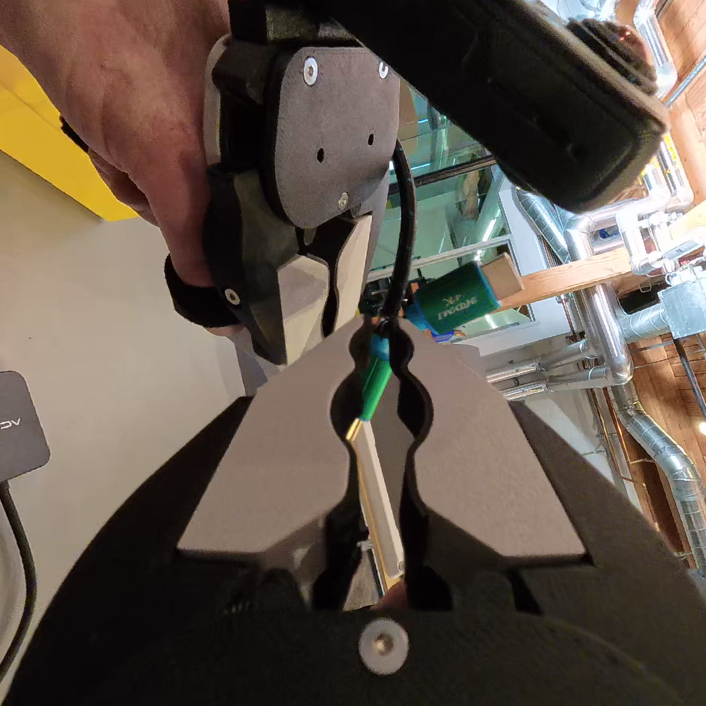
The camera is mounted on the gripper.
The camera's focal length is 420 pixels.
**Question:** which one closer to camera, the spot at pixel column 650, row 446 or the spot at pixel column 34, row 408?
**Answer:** The spot at pixel column 34, row 408.

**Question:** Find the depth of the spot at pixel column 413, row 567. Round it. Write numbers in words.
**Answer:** Eleven centimetres.

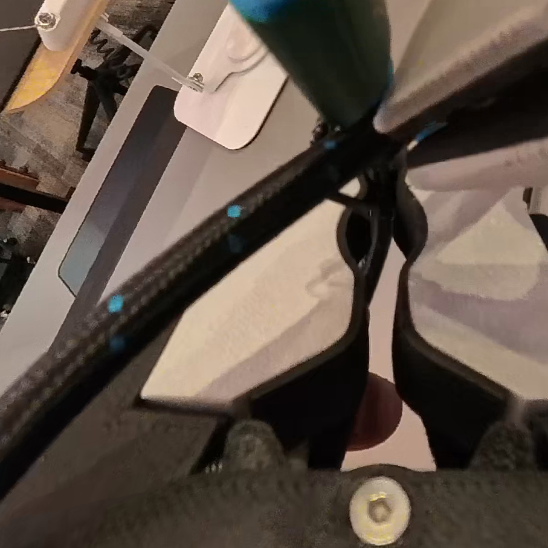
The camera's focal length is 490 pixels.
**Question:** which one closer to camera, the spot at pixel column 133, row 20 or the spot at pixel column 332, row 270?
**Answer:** The spot at pixel column 332, row 270.

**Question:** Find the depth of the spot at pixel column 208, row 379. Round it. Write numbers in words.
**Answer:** Seven centimetres.

